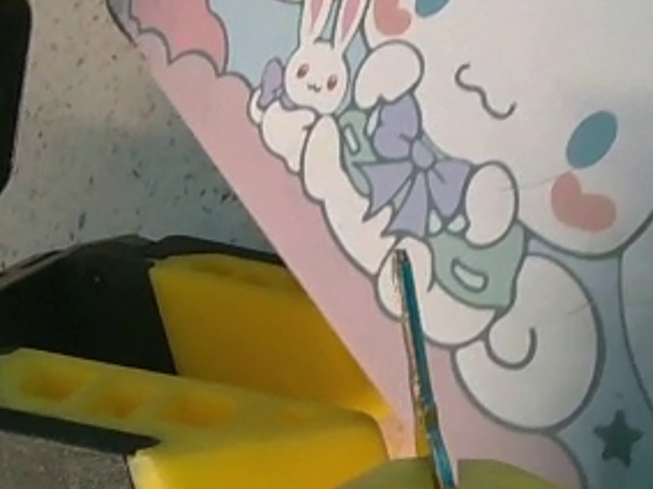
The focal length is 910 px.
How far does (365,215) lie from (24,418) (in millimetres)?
56

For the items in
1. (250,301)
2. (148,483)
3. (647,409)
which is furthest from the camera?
(250,301)

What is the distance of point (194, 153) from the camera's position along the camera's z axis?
269 millimetres

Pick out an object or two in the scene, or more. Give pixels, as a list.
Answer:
- key [416, 351]

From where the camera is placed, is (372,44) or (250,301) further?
(250,301)

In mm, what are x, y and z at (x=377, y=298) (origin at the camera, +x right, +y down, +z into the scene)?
(7, 8, 129)

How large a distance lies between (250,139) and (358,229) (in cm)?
2.8

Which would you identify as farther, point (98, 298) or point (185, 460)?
point (98, 298)

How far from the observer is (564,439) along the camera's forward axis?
0.109 metres

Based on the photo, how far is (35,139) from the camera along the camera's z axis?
319 millimetres

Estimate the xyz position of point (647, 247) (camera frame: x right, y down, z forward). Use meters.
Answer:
(0.038, 0.000, 0.105)

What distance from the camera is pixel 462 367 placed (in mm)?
119

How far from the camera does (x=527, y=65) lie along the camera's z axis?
118mm

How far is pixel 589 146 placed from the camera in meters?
0.111

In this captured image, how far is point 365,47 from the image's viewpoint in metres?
0.136

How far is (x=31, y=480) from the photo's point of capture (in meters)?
0.132

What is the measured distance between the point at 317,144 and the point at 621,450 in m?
0.064

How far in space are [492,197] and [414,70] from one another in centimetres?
2.4
